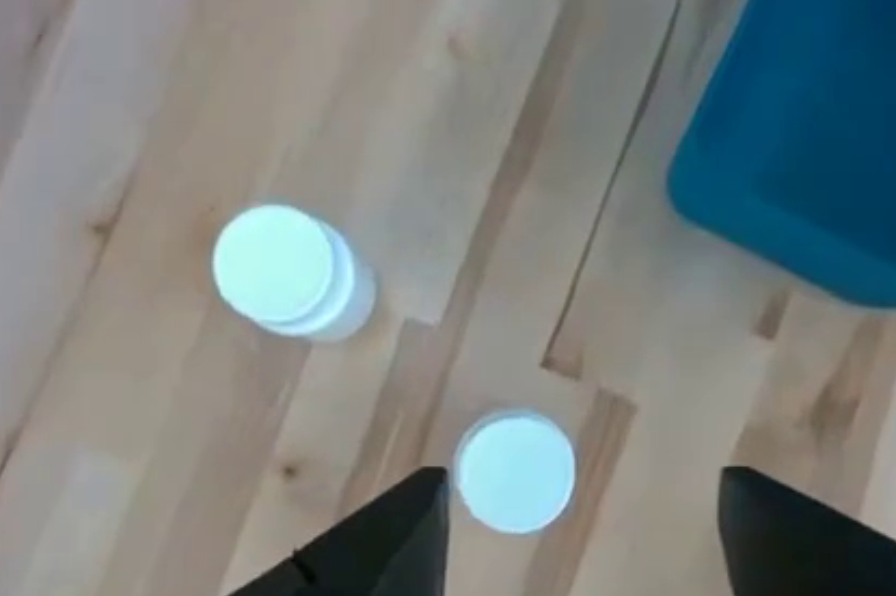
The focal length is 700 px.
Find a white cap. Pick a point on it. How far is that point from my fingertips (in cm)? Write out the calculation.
Where the fingertips would meet: at (601, 504), depth: about 10.9 cm
White cap: at (270, 258), depth: about 20.8 cm
Ahead = object depth - fingertip depth = 20.8 - 10.9 = 9.9 cm
Right of the fingertips: about -8.9 cm
Down from the fingertips: about -5.6 cm
Straight-line distance = sqrt(ahead^2 + right^2 + down^2) = sqrt(9.9^2 + (-8.9)^2 + (-5.6)^2) = 14.4 cm
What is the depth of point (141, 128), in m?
0.274
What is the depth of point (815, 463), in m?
0.292
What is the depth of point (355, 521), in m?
0.083
